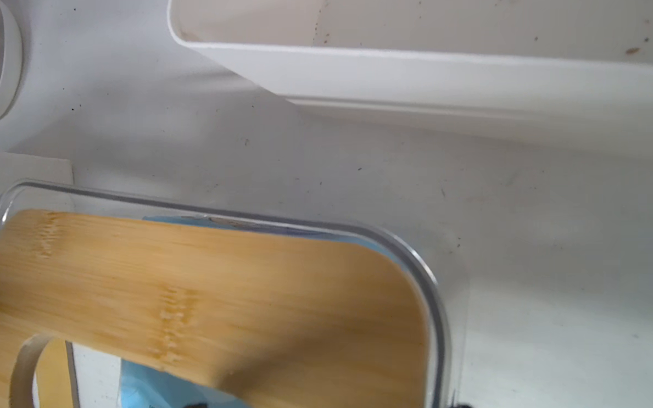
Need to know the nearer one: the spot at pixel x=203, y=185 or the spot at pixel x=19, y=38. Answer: the spot at pixel x=203, y=185
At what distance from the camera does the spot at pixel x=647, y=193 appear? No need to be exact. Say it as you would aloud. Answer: fifteen centimetres
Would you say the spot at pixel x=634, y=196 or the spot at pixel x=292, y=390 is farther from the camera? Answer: the spot at pixel x=634, y=196
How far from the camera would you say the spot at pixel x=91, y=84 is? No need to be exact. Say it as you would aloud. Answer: thirty centimetres
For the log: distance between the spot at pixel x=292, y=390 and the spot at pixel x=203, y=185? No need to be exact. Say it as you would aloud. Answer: eighteen centimetres
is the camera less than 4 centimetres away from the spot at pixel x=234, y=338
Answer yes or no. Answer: no
